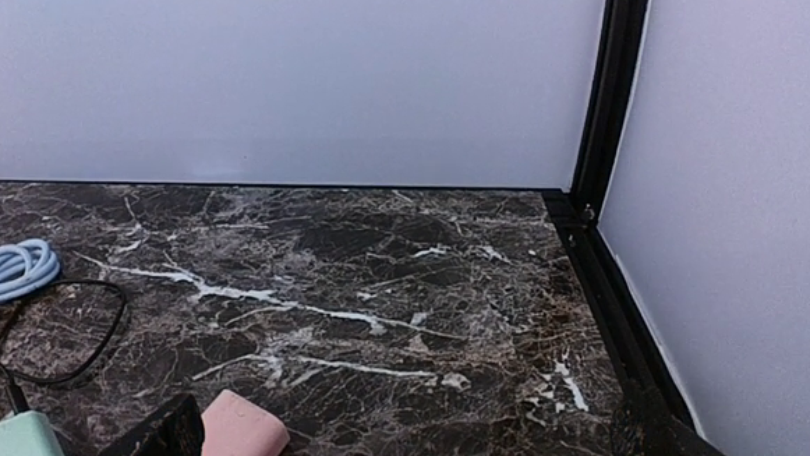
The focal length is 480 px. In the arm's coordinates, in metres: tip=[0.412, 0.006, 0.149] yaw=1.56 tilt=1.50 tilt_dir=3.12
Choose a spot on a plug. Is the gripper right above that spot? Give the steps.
Plug: at (29, 446)
Spot straight below the gripper: below the picture
Error right in the picture ≈ -0.184 m
Error up in the picture ≈ 0.019 m
Picture right, in the arm's axes = (cos(yaw), sin(yaw)) = (cos(1.56), sin(1.56)) = (0.011, 1.000)
Picture up, in the arm's axes = (-sin(yaw), cos(yaw)) = (-1.000, 0.011)
Move = error right × picture right + error up × picture up = -0.184 × (0.011, 1.000) + 0.019 × (-1.000, 0.011) = (-0.021, -0.184) m
New position = tip + move = (0.412, 0.006) + (-0.021, -0.184) = (0.391, -0.178) m
Distance to move = √((-0.021)² + (-0.184)²) = 0.185 m
Lined up (within 0.02 m)? 0.185 ≥ 0.02, so no
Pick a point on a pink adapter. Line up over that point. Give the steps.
Pink adapter: at (246, 437)
Spot straight below the gripper: below the picture
Error right in the picture ≈ -0.073 m
Error up in the picture ≈ 0.057 m
Picture right, in the arm's axes = (cos(yaw), sin(yaw)) = (cos(1.56), sin(1.56)) = (0.011, 1.000)
Picture up, in the arm's axes = (-sin(yaw), cos(yaw)) = (-1.000, 0.011)
Move = error right × picture right + error up × picture up = -0.073 × (0.011, 1.000) + 0.057 × (-1.000, 0.011) = (-0.058, -0.072) m
New position = tip + move = (0.412, 0.006) + (-0.058, -0.072) = (0.354, -0.066) m
Distance to move = √((-0.058)² + (-0.072)²) = 0.092 m
Lined up before the move (within 0.02 m)? 0.092 ≥ 0.02, so no
